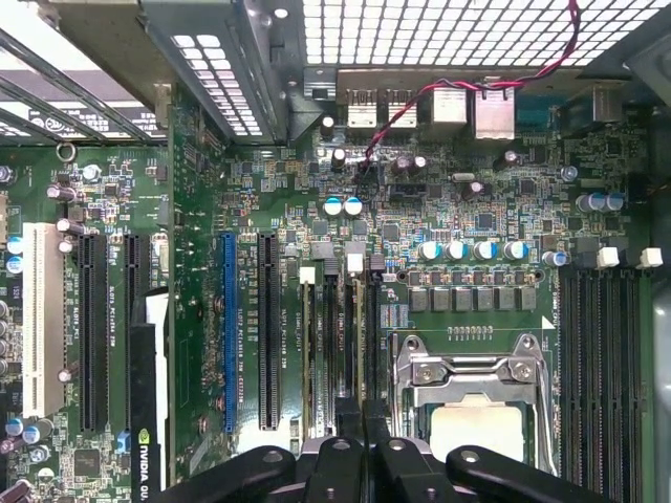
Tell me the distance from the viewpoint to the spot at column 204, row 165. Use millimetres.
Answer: 156
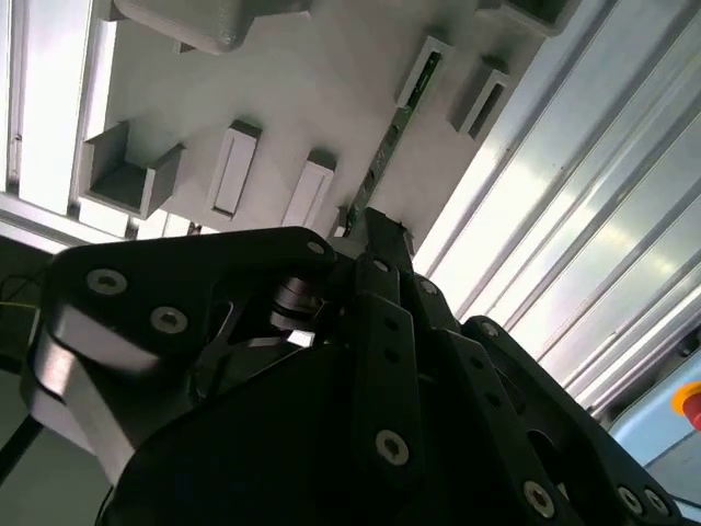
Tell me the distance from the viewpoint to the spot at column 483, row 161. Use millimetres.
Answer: 264
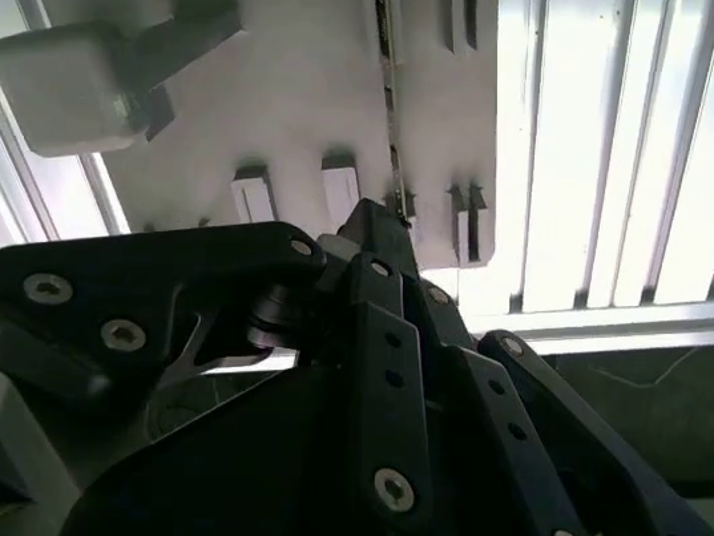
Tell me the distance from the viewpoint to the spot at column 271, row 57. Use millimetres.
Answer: 248
